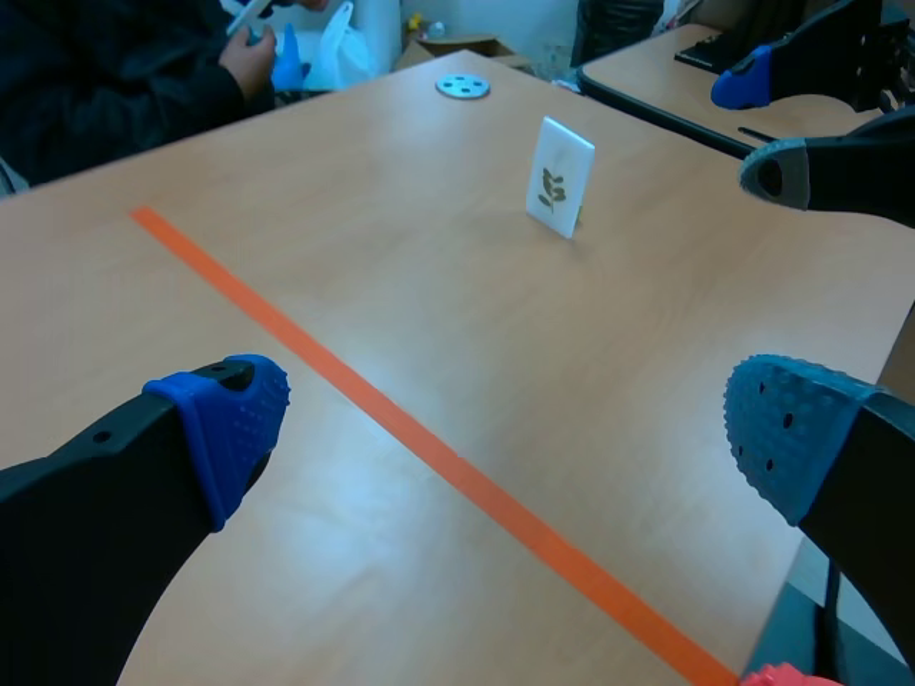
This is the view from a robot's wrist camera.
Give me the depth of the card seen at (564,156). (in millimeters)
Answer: About 502 mm from the camera.
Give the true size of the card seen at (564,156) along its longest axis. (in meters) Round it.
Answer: Looks like 0.09 m.
